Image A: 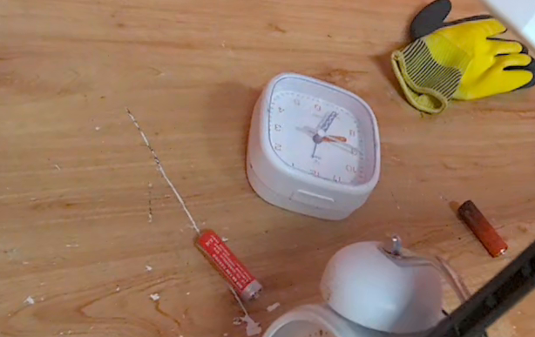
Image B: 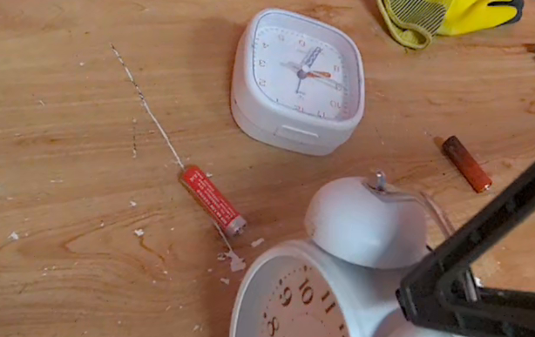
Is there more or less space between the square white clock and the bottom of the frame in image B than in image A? more
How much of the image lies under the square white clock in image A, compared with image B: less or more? less
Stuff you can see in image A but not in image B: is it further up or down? up
